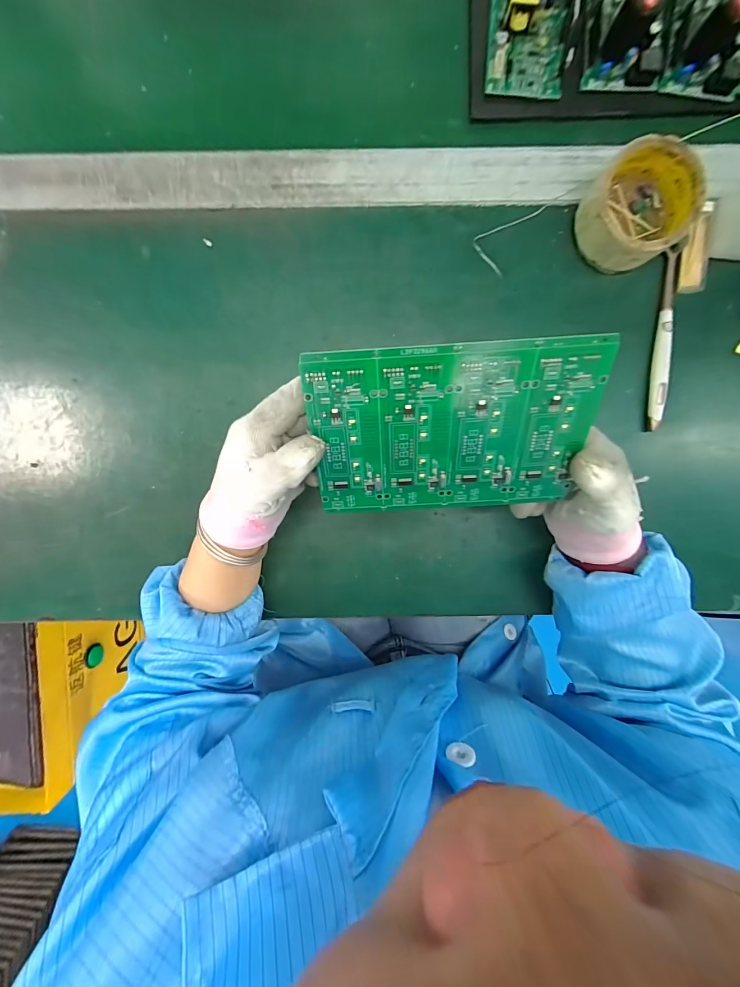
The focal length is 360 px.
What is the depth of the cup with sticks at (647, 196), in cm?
31.7
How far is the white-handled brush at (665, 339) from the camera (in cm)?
34.2
